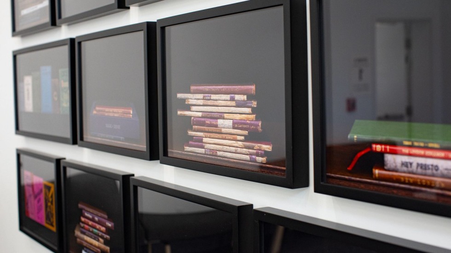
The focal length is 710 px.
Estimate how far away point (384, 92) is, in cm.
162.8
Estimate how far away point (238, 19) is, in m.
1.941
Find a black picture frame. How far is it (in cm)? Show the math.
Location: (147, 88)
Edges: (124, 27), (130, 155)
Size in the image = √((130 − 124)² + (155 − 27)²) = 128 px
Actual size ≈ 41.1 cm
Depth = focal length × actual size ÷ size in the image = 710 × 41.1 ÷ 128 = 228.0 cm
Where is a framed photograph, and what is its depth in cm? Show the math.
Location: (118, 91)
Edges: (117, 29), (121, 154)
Size in the image = √((121 − 117)² + (154 − 29)²) = 125 px
Actual size ≈ 42.9 cm
Depth = focal length × actual size ÷ size in the image = 710 × 42.9 ÷ 125 = 243.7 cm
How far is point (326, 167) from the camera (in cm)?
176.1
